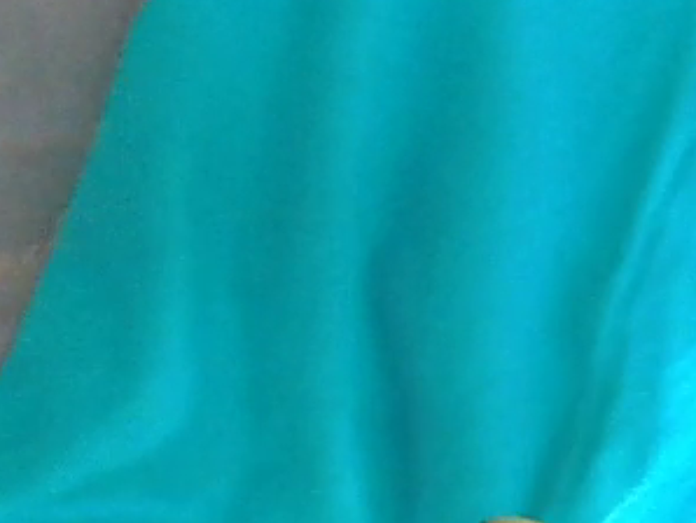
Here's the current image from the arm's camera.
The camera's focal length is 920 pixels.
Prompt: Is the spot at pixel x=311, y=1 in excess of 0.2 m from the lens? Return a boolean.
Response: False

Prompt: How far does the teal t-shirt @ x=601, y=87 lie from the point of view of this shot?
Response: Roughly 0.156 m

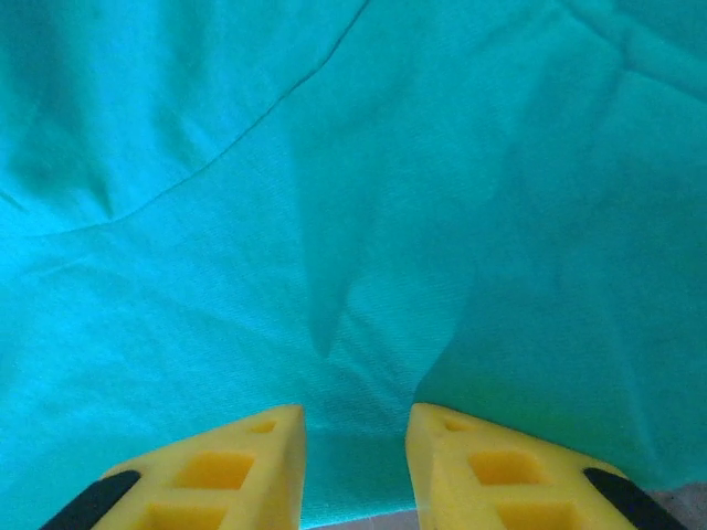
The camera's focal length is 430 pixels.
Prompt: Is the spot at pixel x=262, y=145 in excess of 0.2 m from the lens? Return a boolean.
Response: False

Prompt: How far does the teal t-shirt @ x=331, y=166 lie from the point of view of this shot?
Response: Roughly 0.091 m

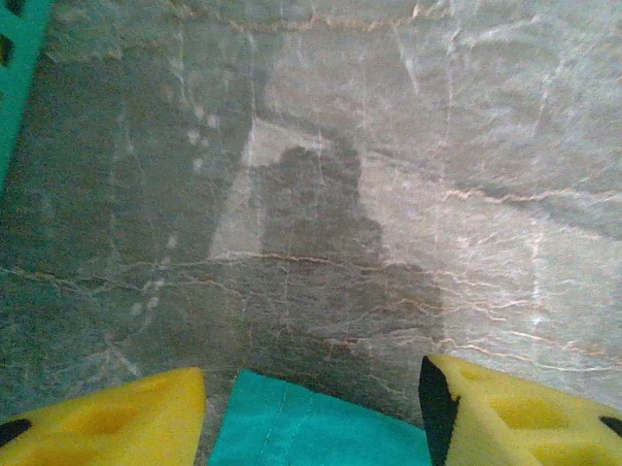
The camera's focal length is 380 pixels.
Prompt: Is the spot at pixel x=561, y=248 in excess of 0.049 m from the lens? Return a boolean.
Response: True

Prompt: How far does the teal t-shirt @ x=311, y=437 lie from the point of view of this shot?
Response: Roughly 0.107 m

